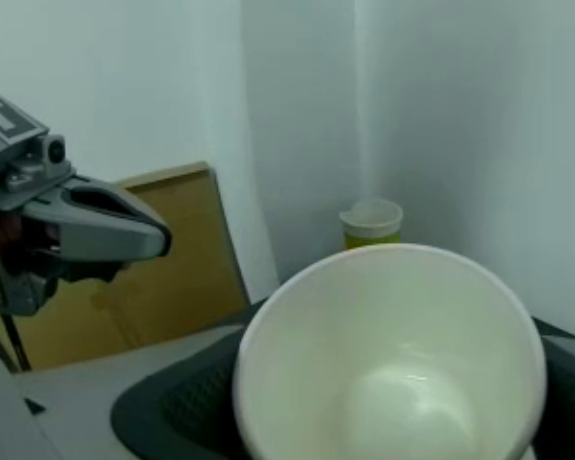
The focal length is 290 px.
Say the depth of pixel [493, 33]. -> 22.4 centimeters
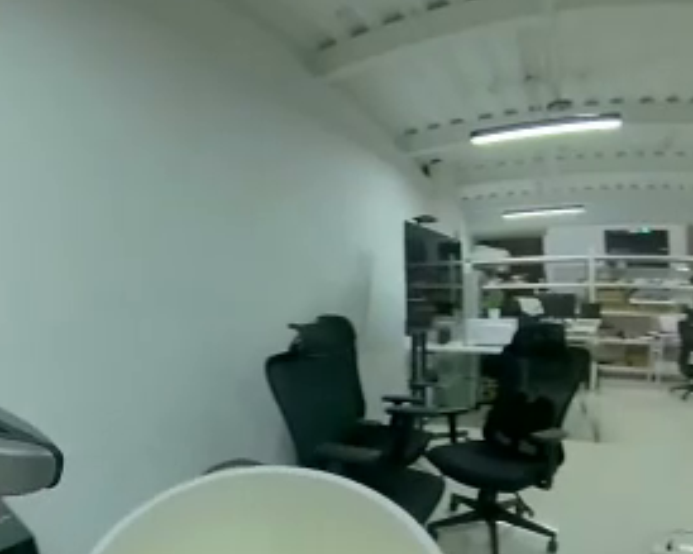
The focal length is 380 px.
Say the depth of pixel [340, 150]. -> 268.7 centimeters
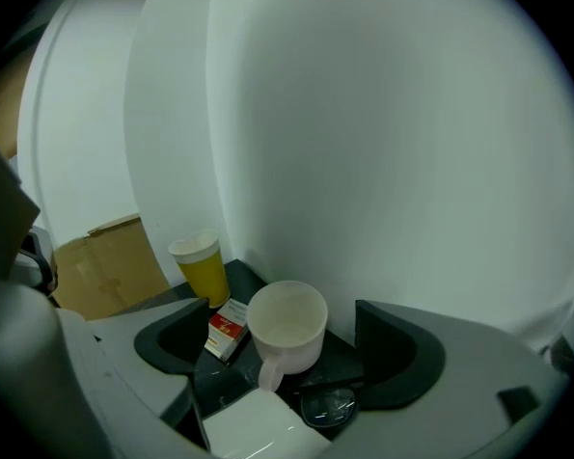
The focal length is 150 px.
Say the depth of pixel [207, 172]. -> 33.8 centimeters
